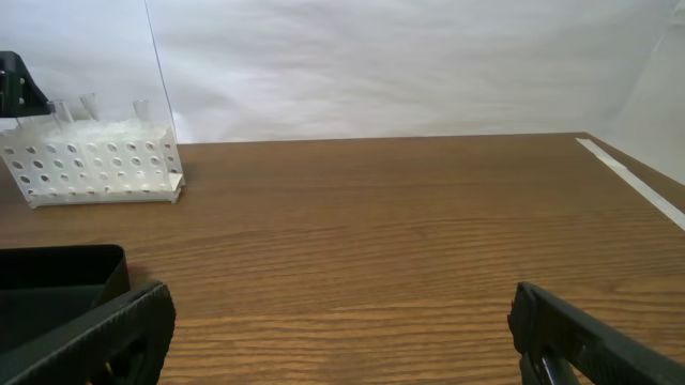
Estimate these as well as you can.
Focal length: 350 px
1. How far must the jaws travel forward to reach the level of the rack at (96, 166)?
Approx. 28.6 centimeters
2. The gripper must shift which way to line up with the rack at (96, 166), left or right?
Left
